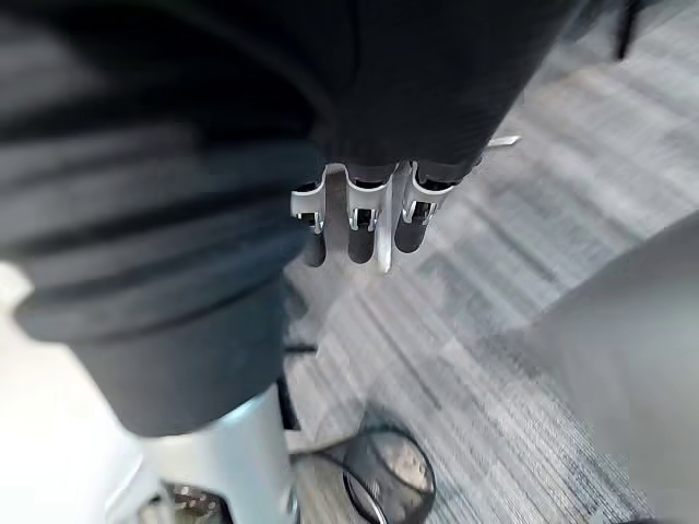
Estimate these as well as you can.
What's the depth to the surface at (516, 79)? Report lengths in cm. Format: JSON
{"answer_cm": 6.2}
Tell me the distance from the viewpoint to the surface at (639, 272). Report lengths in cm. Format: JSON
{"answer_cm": 45.3}
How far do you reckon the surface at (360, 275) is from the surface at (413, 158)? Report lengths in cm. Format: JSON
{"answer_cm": 63.2}
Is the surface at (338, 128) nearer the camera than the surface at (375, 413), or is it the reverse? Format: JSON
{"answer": "surface at (338, 128)"}
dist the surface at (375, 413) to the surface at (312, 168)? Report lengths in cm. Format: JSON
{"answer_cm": 64.7}
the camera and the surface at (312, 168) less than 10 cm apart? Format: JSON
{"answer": true}
